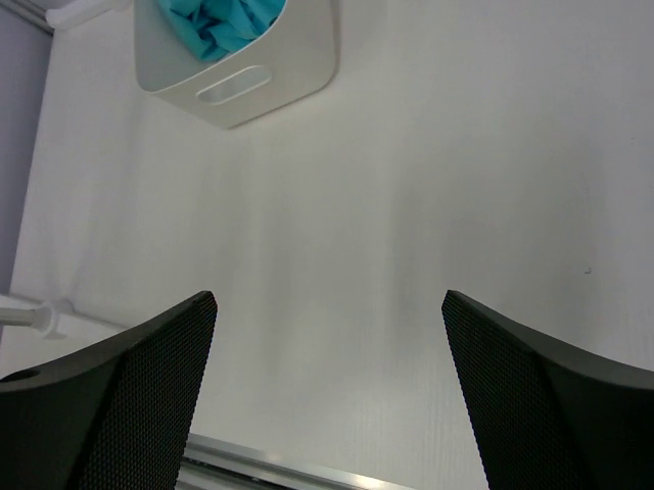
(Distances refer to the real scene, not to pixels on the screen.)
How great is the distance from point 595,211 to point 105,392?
13.62 inches

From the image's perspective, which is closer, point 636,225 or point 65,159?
point 636,225

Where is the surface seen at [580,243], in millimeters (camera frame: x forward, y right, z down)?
(311, 196, -5)

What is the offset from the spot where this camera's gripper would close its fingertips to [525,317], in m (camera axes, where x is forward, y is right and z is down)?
(0.171, 0.158, 0.036)

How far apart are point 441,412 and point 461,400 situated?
2.0 cm

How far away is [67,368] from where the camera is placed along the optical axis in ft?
0.265

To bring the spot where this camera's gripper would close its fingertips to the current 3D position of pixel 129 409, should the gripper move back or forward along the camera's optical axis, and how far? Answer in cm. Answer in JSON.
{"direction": "back", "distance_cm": 6.1}

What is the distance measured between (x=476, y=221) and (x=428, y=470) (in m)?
0.216

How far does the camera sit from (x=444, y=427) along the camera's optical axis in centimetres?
33.5

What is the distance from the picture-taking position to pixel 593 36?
331 mm

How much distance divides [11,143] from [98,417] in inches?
34.76

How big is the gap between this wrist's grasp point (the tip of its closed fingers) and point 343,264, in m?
0.254

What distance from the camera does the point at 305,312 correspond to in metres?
0.413

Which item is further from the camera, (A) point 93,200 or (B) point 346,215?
(A) point 93,200

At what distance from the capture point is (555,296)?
1.026ft

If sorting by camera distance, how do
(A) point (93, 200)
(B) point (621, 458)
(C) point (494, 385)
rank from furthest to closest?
(A) point (93, 200), (C) point (494, 385), (B) point (621, 458)

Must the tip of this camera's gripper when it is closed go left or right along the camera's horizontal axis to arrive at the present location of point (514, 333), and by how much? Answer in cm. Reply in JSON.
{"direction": "right", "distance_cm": 4.8}

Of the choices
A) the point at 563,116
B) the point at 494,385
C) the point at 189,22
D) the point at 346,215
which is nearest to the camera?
the point at 494,385

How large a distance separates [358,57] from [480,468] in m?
0.412

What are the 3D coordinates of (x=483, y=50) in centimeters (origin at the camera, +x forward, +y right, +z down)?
(37.2, 14.3, -18.7)

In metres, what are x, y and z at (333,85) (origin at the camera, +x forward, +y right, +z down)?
(0.442, 0.003, -0.182)

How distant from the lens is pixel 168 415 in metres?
0.108

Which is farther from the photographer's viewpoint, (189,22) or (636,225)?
(189,22)

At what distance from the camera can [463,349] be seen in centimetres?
12.8

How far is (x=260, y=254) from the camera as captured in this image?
0.453 meters

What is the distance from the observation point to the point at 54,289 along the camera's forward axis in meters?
0.630

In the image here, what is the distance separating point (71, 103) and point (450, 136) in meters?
0.677
